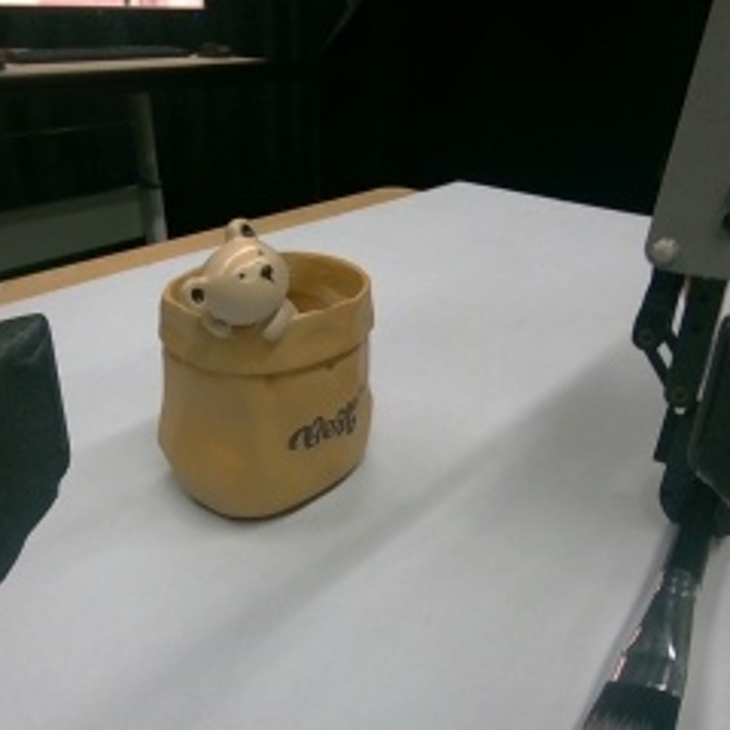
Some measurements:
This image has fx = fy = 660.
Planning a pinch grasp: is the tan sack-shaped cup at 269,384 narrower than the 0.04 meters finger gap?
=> no
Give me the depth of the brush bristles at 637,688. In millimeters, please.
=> around 173 millimeters
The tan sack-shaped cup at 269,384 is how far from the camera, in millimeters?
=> around 220 millimeters
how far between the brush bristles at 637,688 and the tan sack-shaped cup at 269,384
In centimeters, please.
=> around 13.7 centimeters
